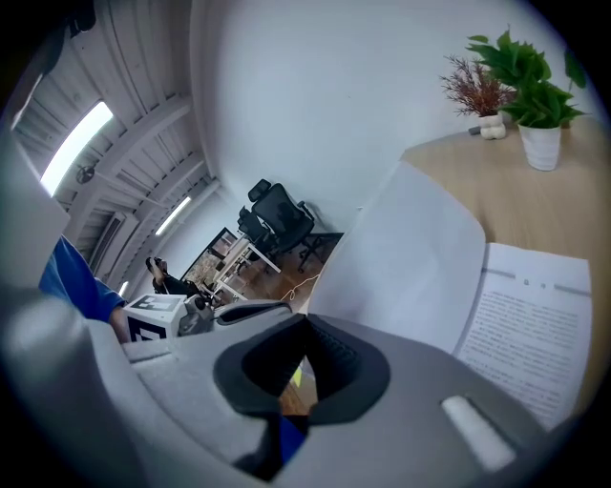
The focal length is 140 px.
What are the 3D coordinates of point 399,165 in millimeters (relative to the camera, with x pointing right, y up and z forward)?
(411, 337, 522)

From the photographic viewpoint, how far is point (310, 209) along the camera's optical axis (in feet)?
5.948

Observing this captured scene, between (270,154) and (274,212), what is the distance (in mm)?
717

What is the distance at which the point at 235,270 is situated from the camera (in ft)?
13.207

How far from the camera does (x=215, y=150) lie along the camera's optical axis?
6.932 ft

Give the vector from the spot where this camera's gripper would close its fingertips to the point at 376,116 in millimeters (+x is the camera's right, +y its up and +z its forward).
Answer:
(376, 707, 456)

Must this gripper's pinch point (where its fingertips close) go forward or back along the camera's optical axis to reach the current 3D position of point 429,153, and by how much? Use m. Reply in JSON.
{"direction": "forward", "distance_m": 0.304}

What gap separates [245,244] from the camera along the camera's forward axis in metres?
2.069

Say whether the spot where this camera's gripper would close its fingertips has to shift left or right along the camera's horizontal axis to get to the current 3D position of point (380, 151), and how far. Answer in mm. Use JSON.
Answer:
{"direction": "right", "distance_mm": 447}

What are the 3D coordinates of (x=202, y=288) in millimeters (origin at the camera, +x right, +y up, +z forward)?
(-2969, -1341, 3535)

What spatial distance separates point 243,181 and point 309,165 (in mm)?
1833

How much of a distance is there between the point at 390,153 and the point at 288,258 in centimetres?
216.7

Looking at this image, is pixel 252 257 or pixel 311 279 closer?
pixel 311 279

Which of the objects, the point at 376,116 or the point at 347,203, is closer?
the point at 376,116

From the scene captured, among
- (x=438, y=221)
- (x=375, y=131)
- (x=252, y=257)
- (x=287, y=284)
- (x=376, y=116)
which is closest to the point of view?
(x=438, y=221)

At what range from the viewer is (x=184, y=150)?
2.148m

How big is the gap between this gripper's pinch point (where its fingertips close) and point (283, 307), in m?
0.062

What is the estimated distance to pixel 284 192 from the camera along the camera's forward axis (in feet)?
5.843

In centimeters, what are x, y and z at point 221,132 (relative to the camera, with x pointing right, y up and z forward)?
(-116.0, 151.4, 154.2)

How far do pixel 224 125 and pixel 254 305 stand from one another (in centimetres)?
217.1

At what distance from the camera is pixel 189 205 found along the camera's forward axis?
11.414 feet

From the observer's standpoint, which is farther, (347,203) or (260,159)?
(260,159)

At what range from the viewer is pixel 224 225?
4.377 metres

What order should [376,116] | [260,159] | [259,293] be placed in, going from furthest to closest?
[259,293]
[260,159]
[376,116]

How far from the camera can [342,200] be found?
1302mm

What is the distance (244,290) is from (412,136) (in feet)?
11.053

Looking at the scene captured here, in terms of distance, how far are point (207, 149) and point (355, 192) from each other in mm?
3035
